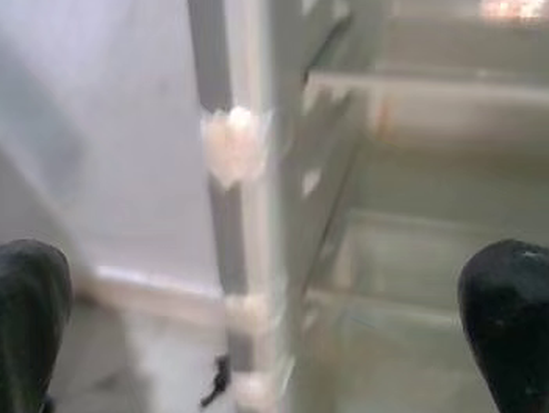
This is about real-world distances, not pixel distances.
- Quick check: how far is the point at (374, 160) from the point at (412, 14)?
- Looks like 15.8 cm.
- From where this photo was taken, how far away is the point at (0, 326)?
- About 7.0 cm.
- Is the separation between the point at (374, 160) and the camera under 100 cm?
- Yep.
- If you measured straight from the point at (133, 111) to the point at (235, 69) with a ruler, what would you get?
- They're about 59.3 cm apart.
